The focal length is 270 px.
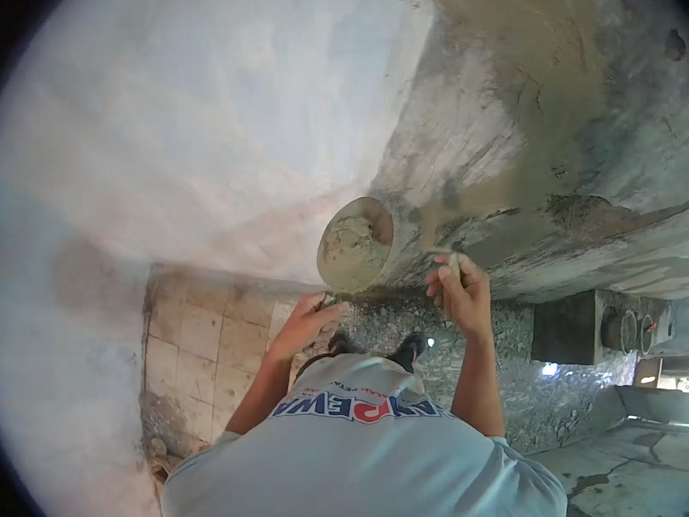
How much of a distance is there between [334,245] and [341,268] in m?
0.037

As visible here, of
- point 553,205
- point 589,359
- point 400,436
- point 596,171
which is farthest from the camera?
point 589,359

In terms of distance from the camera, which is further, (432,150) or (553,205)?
(553,205)

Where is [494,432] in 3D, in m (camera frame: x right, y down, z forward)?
(0.252, 0.301, 0.328)

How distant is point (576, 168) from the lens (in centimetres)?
27.6

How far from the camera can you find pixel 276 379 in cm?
40.6

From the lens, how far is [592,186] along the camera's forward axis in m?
0.299

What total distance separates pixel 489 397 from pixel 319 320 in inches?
12.28

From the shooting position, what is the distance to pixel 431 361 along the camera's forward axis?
1414 millimetres

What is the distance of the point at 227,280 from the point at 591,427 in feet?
10.754

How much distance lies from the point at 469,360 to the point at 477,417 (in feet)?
0.344

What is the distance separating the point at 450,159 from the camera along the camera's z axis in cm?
35.8

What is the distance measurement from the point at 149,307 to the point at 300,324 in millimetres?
1629

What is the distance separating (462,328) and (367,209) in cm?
25.3

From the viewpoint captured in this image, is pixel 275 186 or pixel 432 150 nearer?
pixel 432 150

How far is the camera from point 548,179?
335 mm

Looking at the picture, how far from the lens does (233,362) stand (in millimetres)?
1432

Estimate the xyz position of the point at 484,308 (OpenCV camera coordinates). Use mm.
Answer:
(217, 77, 367)

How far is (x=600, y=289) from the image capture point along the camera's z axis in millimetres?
927

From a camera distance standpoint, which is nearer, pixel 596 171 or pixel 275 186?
pixel 596 171

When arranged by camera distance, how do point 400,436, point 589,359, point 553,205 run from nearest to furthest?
point 400,436 < point 553,205 < point 589,359

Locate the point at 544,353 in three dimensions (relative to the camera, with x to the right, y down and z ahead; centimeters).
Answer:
(123.9, 59.2, 122.7)

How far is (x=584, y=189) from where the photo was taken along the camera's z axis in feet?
1.043
